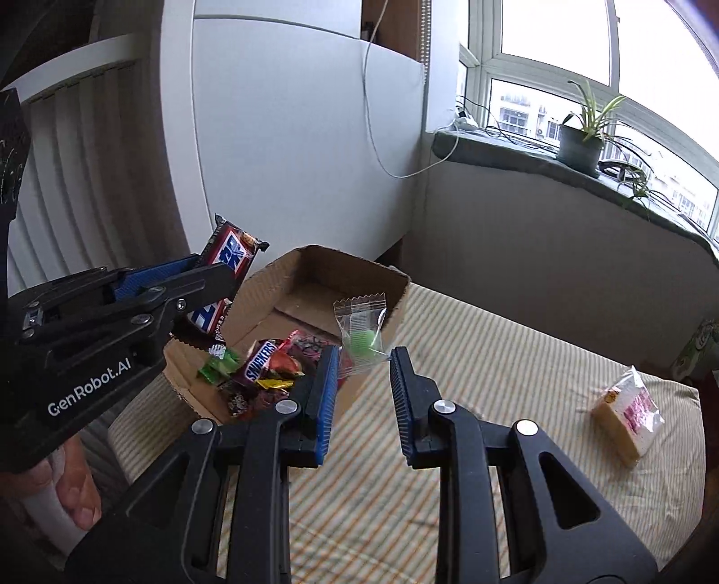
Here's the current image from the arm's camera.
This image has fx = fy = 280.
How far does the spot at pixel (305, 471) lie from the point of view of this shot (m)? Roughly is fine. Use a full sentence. In camera coordinates, the spot at pixel (305, 471) has a depth of 0.20 m.
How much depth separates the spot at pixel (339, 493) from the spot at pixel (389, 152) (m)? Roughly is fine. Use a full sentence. The front-to-back separation from the spot at pixel (339, 493) back to the spot at pixel (389, 152) is 0.39 m.
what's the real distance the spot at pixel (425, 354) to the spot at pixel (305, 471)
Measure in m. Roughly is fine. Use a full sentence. The distance from the spot at pixel (425, 354) to the spot at pixel (305, 471) is 0.19 m.
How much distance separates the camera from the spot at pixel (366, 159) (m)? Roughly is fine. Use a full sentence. The distance between the lens and the spot at pixel (366, 159) is 0.51 m.
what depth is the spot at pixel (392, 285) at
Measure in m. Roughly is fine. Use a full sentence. From the lens, the spot at pixel (392, 285) is about 0.34 m away.
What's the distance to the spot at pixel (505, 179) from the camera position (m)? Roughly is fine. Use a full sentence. The camera sees the spot at pixel (505, 179) at a depth of 0.60 m.
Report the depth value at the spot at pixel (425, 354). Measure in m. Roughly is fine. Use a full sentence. The distance from the camera to the spot at pixel (425, 354) is 0.31 m.
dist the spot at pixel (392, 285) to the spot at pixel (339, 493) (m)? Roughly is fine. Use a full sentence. The distance from the spot at pixel (392, 285) to the spot at pixel (339, 493) is 0.24 m.
